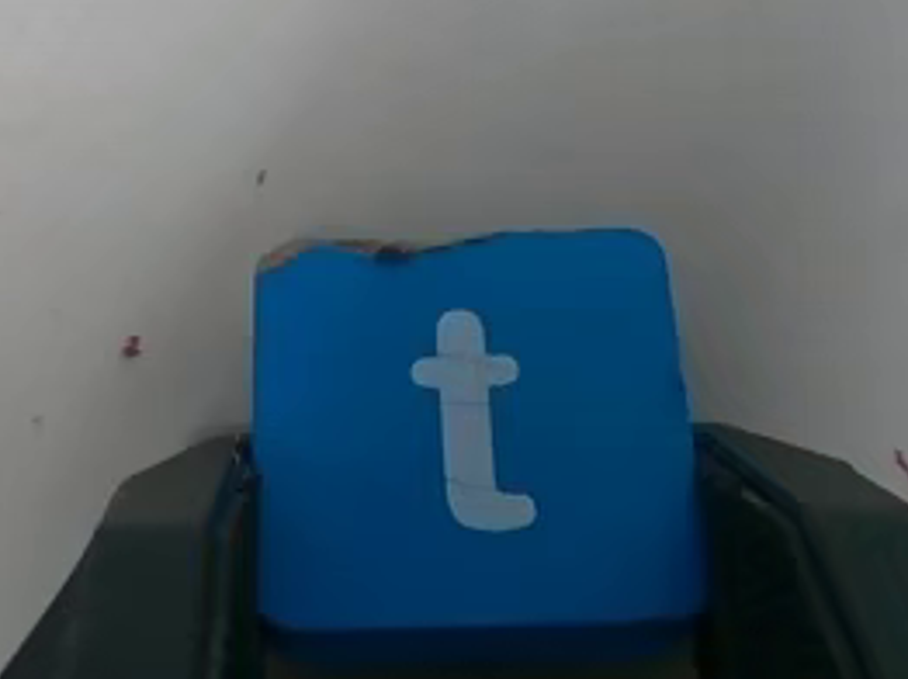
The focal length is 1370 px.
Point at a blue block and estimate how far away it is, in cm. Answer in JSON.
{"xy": [473, 424], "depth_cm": 9.2}
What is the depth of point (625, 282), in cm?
9.9
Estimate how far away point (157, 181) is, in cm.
11.4
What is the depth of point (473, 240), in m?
0.104
